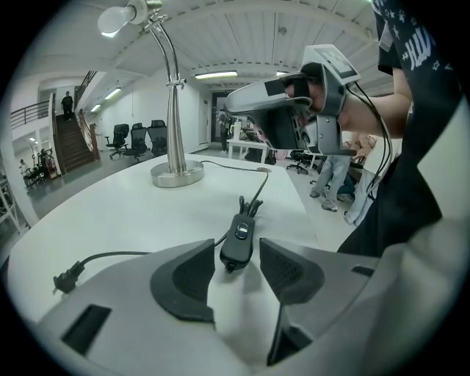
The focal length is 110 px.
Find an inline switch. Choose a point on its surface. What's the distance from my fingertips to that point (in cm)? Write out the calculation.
Where the fingertips would meet: at (243, 237), depth ≈ 11.0 cm
Inline switch: at (239, 240), depth ≈ 10.0 cm
Forward = object depth - fingertip depth = 10.0 - 11.0 = -1.0 cm
Right of the fingertips ≈ -0.5 cm
Down from the fingertips ≈ -0.2 cm
Total distance = √(forward² + right² + down²) = √((-1.0)² + (-0.5)² + (-0.2)²) = 1.1 cm
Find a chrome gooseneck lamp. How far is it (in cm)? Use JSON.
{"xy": [174, 111], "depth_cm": 21.4}
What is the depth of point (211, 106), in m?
4.035
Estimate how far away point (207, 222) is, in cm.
16.3
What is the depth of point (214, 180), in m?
0.295
